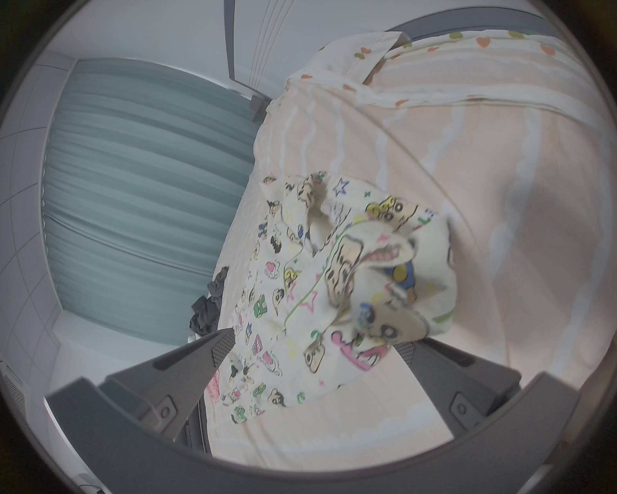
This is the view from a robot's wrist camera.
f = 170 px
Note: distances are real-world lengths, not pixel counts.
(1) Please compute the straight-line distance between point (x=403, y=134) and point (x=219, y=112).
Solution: Around 1620 mm
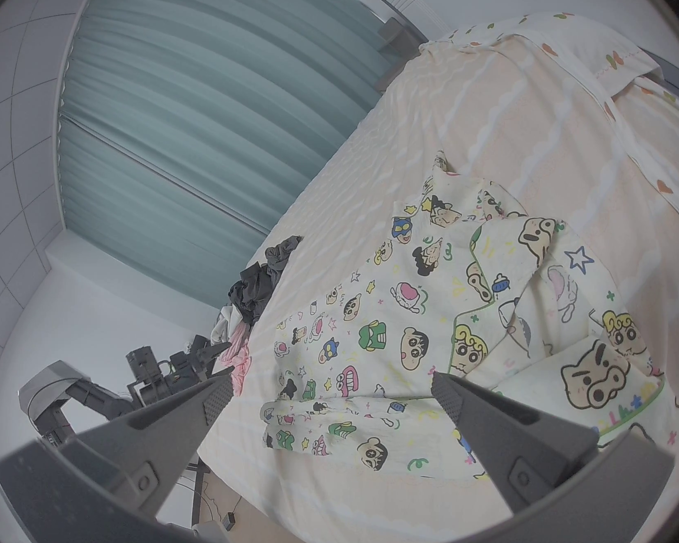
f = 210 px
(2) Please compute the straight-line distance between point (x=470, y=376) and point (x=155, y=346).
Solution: Around 2986 mm
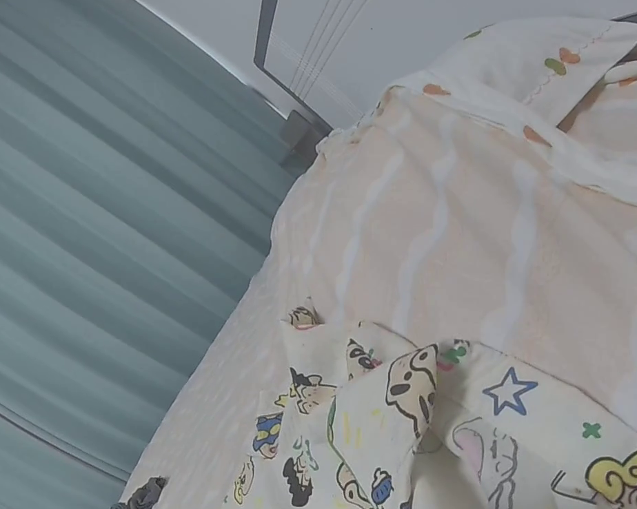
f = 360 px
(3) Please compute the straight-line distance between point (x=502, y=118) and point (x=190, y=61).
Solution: Around 1588 mm
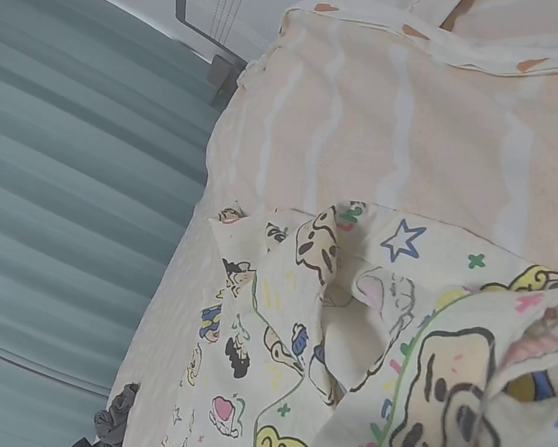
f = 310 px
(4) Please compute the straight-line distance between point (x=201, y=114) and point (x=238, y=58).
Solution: Around 435 mm
